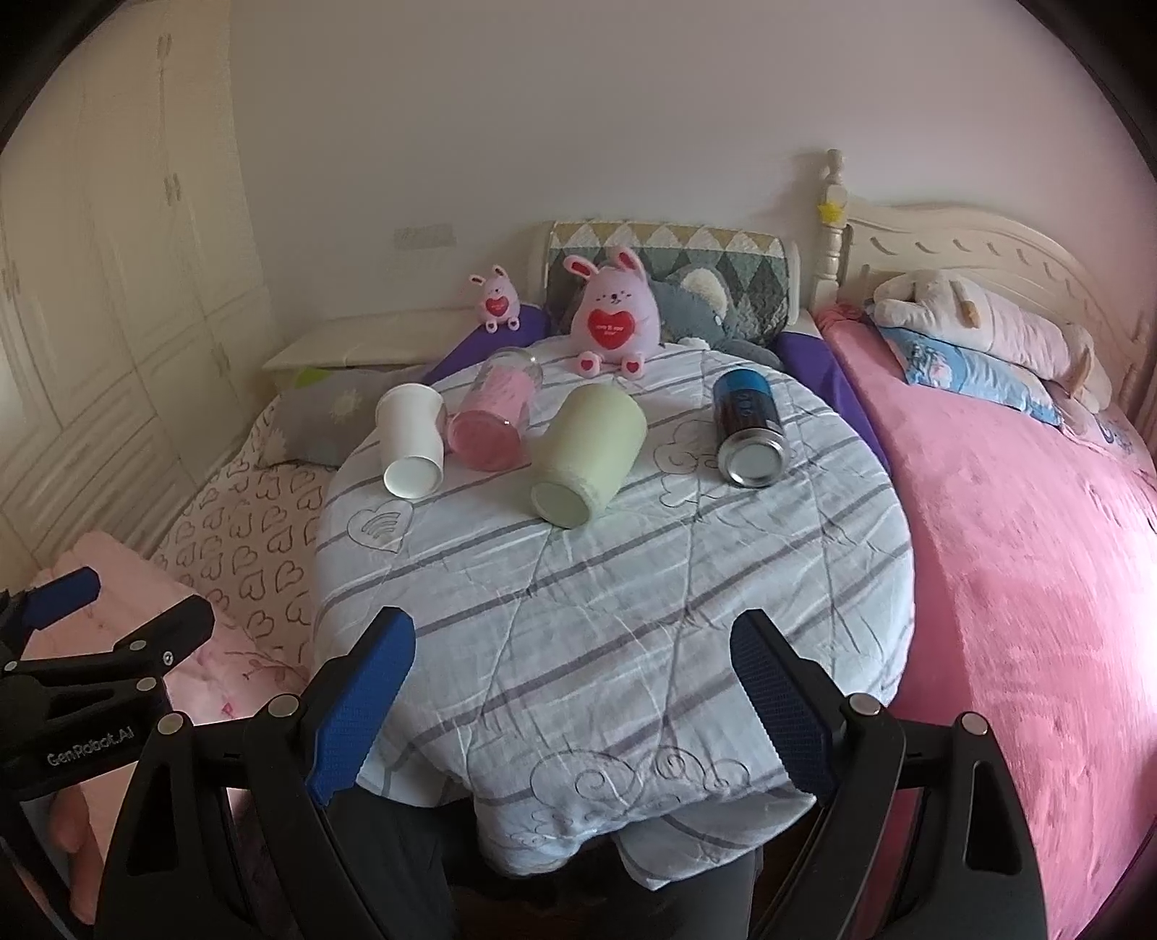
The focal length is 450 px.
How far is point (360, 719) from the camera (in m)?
0.080
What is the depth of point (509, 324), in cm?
104.6
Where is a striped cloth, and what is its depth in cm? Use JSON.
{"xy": [615, 594], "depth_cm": 29.9}
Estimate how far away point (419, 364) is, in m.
1.233
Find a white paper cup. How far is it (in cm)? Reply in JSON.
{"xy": [413, 442], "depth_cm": 36.4}
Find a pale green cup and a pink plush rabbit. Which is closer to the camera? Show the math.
Pale green cup: pixel (590, 456), depth ≈ 33.1 cm
Pink plush rabbit: pixel (615, 315), depth ≈ 50.9 cm
Comparison: 33.1 < 50.9
Closer: pale green cup
